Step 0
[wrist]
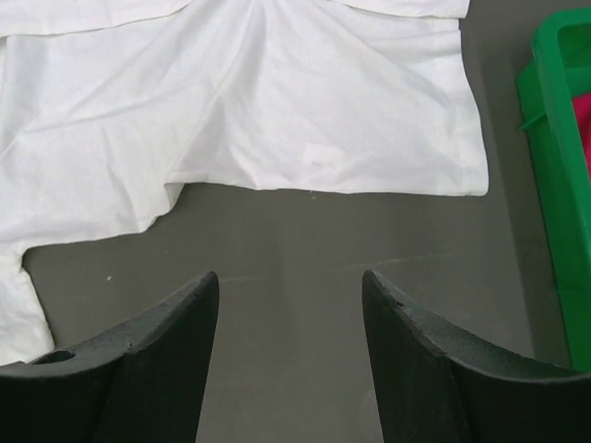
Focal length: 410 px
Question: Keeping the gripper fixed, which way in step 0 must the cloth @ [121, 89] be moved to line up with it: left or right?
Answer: right

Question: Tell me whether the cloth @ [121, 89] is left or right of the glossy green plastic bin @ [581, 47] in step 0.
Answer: left

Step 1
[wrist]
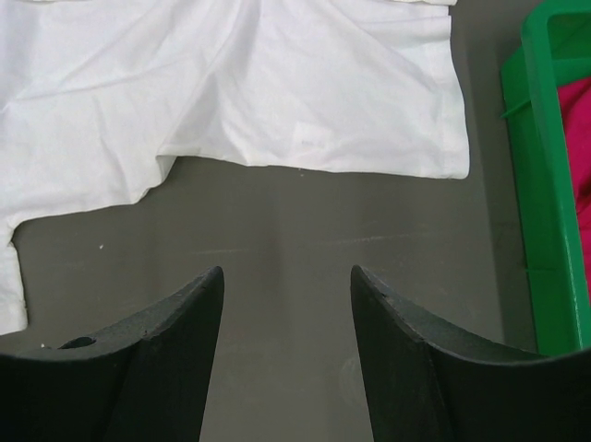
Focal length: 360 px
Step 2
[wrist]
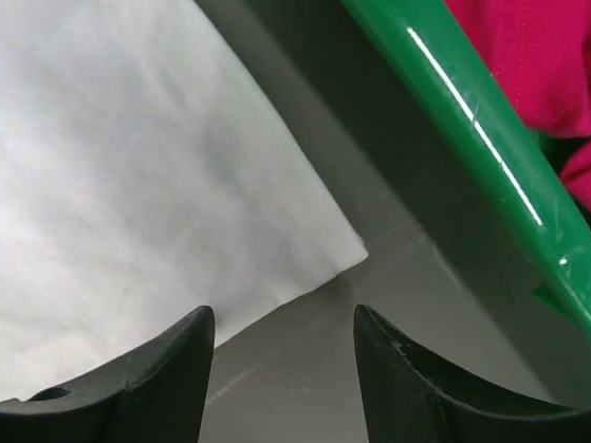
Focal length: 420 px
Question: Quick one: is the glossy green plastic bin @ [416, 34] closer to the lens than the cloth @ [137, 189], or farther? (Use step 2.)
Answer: closer

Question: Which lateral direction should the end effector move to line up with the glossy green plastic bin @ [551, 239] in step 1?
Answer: right

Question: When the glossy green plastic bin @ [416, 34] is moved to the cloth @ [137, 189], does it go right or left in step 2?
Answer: left

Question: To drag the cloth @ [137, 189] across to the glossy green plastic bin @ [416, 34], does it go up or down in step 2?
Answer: up

